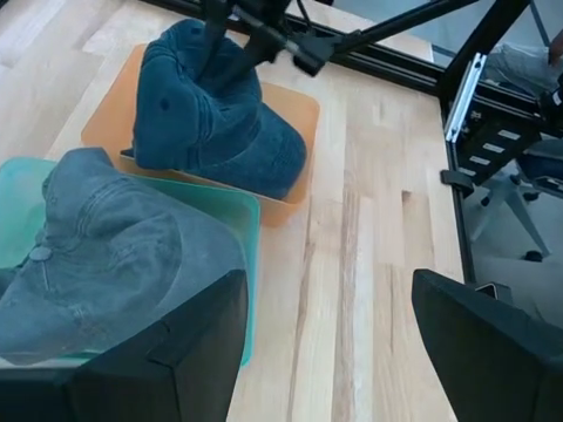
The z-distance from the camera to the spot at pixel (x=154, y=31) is 61.9 cm.
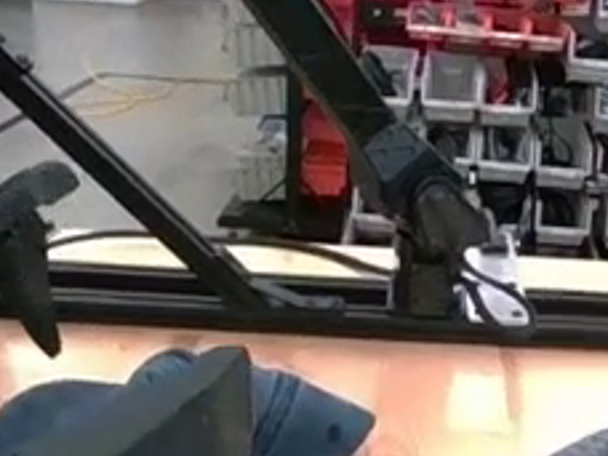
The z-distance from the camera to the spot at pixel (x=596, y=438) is 36.0 cm.
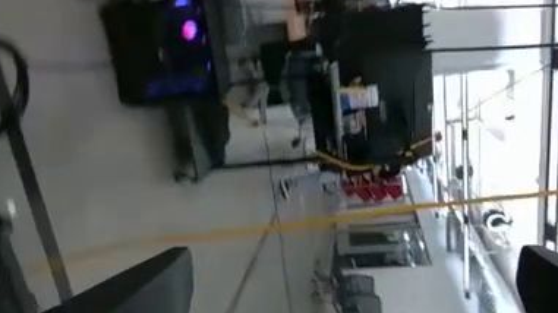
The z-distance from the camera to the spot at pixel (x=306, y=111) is 277.5 cm.
